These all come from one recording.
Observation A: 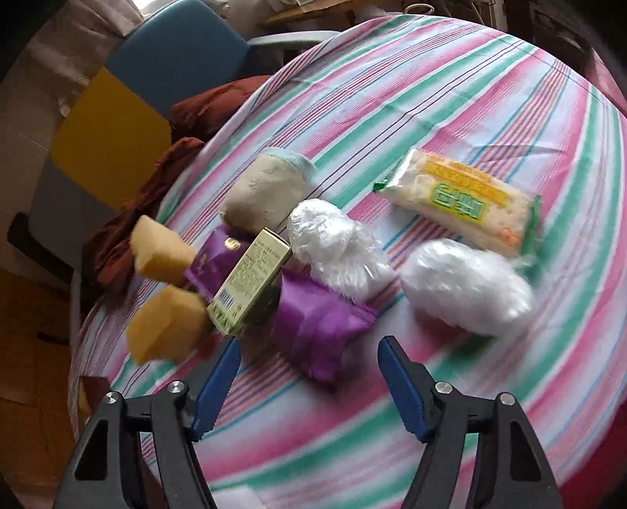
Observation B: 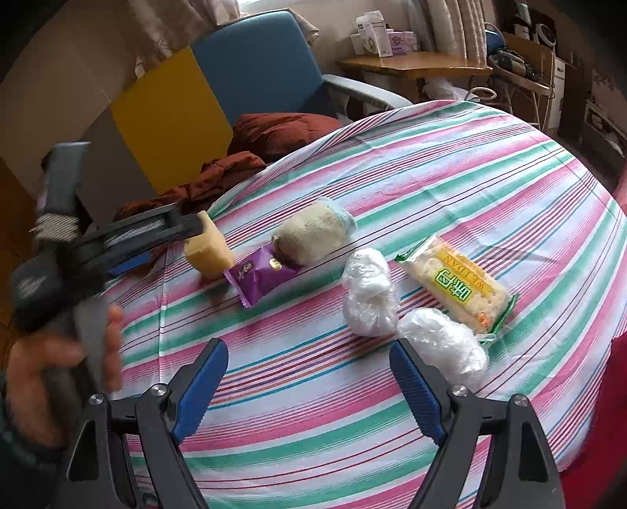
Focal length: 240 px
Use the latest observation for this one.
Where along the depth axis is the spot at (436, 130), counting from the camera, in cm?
31 centimeters
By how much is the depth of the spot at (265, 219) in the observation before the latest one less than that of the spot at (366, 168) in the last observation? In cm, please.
13 centimeters
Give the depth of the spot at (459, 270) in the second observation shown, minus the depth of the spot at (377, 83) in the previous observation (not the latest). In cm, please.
-3 centimeters
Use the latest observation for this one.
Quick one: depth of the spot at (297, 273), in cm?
24 centimeters
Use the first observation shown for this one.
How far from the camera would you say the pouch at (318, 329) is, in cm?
12 centimeters
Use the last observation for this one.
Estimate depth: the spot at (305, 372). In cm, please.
19 centimeters
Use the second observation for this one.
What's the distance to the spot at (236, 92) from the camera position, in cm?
62 centimeters
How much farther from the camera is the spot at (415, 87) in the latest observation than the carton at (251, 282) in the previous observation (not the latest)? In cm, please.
42 centimeters
